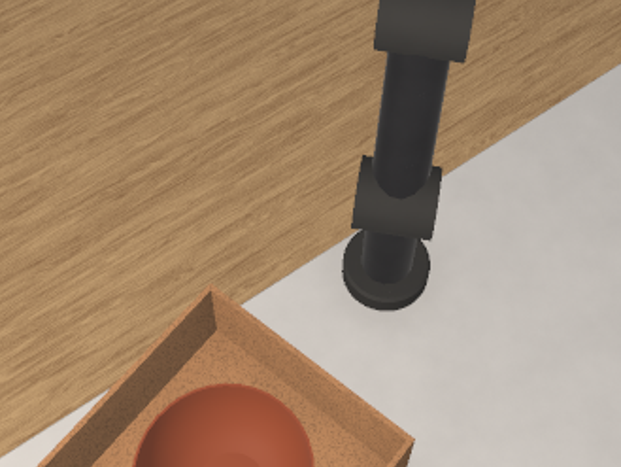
depth of the spot at pixel <240, 458>	1.25 metres.
camera depth of the spot at pixel <361, 464>	1.32 metres.
the spot at pixel <106, 358> depth	2.25 metres.
camera-to-spot at pixel <127, 294> distance	2.32 metres.
line length the spot at pixel <361, 464> to the spot at pixel <369, 267>	0.24 metres.
camera-to-spot at pixel <310, 227> distance	2.40 metres.
the spot at pixel <106, 358> distance from the spot at pixel <310, 227>	0.51 metres.
range the spot at pixel <216, 269> to the spot at pixel <127, 294>	0.19 metres.
